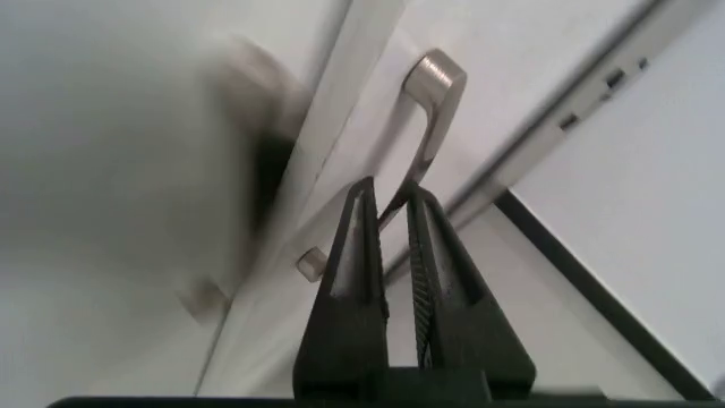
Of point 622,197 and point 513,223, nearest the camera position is point 622,197.
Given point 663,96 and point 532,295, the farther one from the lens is point 532,295.
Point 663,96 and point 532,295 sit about 508 millimeters from each other.
